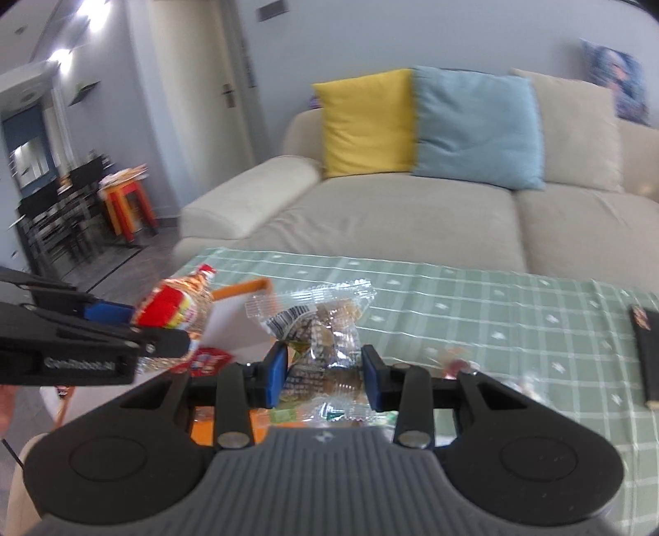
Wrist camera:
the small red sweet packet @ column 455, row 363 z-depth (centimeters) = 34
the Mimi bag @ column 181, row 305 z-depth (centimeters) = 19
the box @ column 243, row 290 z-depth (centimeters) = 41
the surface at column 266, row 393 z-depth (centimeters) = 9
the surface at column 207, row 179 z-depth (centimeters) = 244
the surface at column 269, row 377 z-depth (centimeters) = 10
